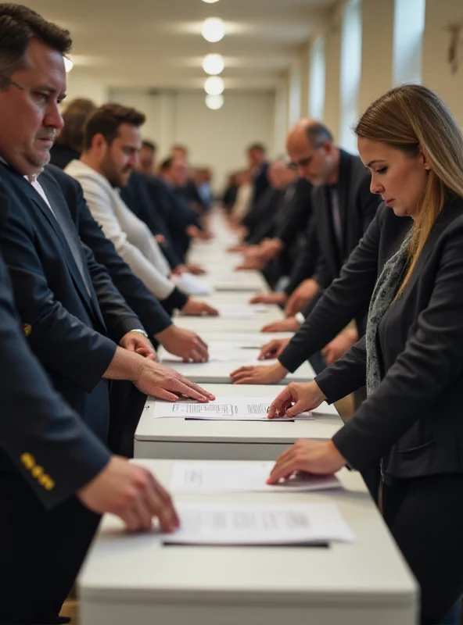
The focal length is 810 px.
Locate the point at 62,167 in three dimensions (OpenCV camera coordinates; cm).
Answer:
(-80, -68, 384)

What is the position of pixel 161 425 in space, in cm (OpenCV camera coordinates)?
(-17, 27, 195)

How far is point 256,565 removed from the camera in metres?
1.27

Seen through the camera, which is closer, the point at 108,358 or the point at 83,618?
the point at 83,618

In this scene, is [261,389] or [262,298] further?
[262,298]

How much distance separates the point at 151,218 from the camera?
6.24 m

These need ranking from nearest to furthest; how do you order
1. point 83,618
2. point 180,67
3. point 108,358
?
point 83,618 < point 108,358 < point 180,67

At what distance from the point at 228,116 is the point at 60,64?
20.3 m

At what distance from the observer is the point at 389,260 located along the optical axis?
1933mm

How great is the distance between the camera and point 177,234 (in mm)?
8445

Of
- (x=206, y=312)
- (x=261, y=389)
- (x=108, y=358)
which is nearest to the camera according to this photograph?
(x=108, y=358)

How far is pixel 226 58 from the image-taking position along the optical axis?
13.5m

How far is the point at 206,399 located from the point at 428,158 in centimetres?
87

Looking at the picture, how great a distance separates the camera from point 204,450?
186cm

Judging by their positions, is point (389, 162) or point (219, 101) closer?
point (389, 162)

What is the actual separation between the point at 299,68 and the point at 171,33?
9.18 feet

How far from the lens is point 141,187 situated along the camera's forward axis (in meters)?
6.31

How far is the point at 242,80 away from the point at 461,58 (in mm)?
13576

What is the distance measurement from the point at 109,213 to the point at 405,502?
7.17ft

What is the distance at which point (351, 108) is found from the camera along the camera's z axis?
26.5 ft

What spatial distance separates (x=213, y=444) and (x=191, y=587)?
673 millimetres

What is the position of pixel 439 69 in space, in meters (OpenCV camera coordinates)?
(1.07, -1.24, 4.18)

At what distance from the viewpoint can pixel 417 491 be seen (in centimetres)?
170
